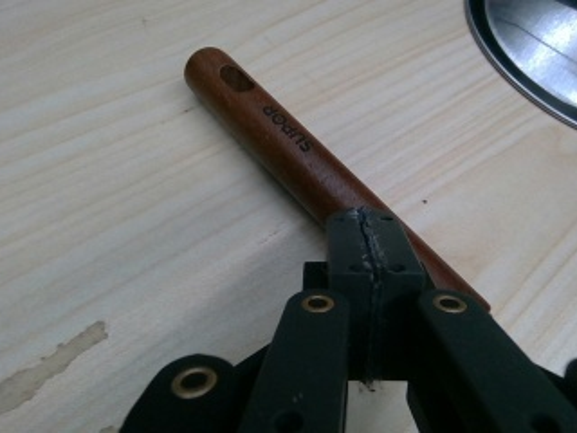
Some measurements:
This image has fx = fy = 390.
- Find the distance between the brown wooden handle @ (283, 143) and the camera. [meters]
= 0.12
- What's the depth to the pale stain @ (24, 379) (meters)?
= 0.11
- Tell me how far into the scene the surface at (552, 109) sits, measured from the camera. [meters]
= 0.15
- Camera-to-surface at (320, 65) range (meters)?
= 0.16
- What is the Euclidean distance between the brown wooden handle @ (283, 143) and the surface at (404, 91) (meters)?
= 0.06
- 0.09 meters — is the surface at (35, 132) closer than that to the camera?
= no
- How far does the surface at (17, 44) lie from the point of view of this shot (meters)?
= 0.16
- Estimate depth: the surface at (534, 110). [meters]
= 0.15
